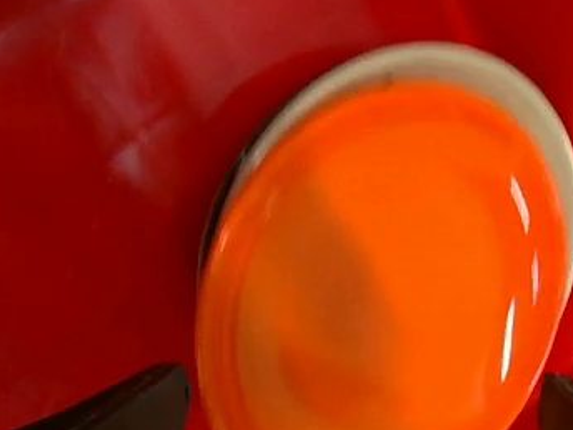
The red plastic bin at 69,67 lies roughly 12.4 centimetres from the fingertips.
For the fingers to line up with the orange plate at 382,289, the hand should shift 0.5 centimetres right.
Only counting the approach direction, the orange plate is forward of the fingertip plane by 6.0 centimetres.
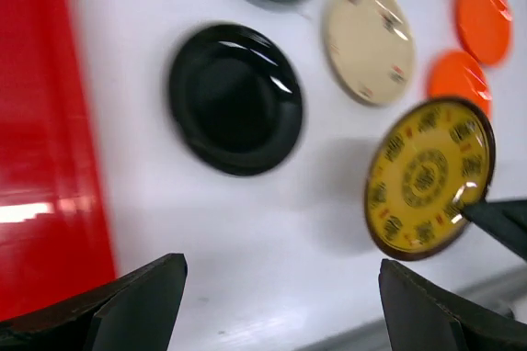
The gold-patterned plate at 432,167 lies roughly 24.0 centimetres from the fingertips.
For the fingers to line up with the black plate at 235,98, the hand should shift 5.5 centimetres left.
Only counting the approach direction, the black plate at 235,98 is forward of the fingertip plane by 24.8 centimetres.
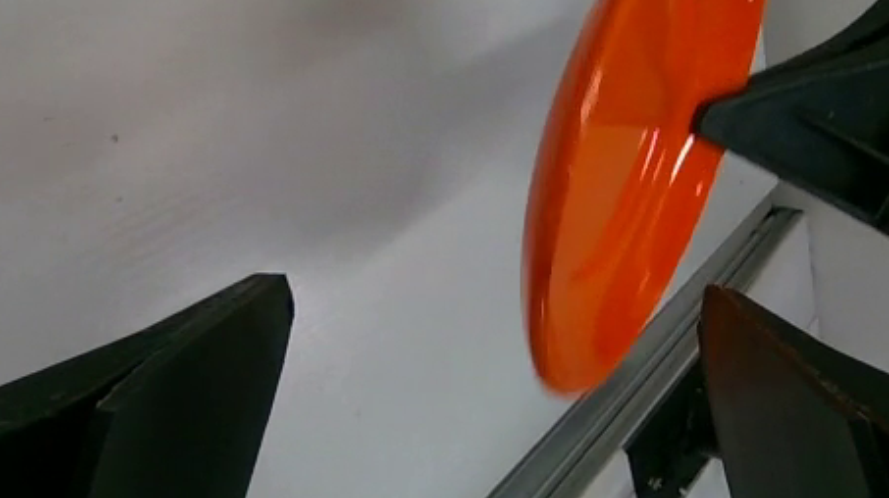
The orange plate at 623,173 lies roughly 11.4 centimetres from the fingertips.
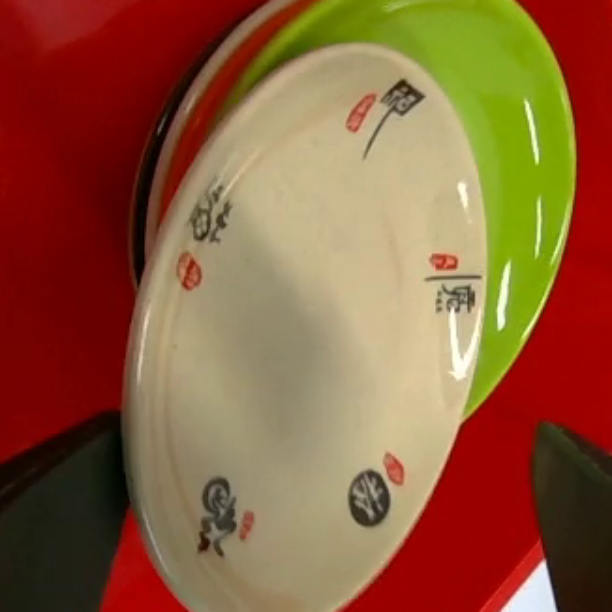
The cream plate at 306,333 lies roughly 4.5 centimetres from the fingertips.
